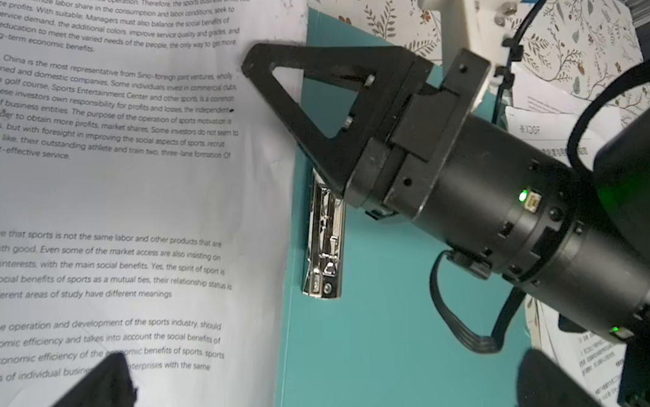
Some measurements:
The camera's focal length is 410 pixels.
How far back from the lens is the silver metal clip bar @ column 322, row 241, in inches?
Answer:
It's about 11.1 in away.
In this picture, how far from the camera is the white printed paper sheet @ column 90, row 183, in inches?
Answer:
8.6 in or so.
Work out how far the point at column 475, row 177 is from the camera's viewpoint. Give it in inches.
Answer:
That's 6.6 in.
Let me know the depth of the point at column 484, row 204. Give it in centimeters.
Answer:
It's roughly 16.9 cm from the lens.
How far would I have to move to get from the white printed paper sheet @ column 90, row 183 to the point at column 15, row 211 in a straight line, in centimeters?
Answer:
My estimate is 3.4 cm.
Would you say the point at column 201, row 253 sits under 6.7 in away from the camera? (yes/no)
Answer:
no
